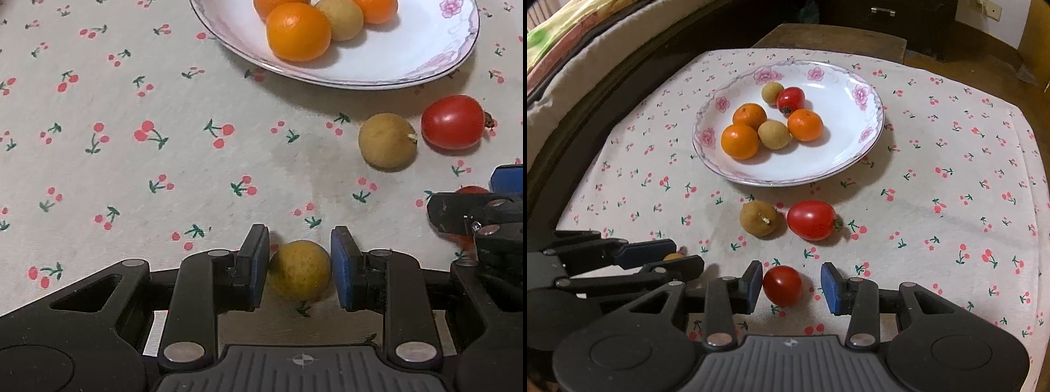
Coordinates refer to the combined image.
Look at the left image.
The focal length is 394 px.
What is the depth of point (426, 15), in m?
0.255
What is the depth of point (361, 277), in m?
0.107
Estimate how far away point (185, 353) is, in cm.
6.1
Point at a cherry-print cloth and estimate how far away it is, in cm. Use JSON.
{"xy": [67, 116], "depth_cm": 19.3}
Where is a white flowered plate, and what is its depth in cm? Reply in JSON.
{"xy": [430, 53], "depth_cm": 23.0}
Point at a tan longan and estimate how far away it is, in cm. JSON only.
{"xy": [300, 270], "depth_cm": 14.3}
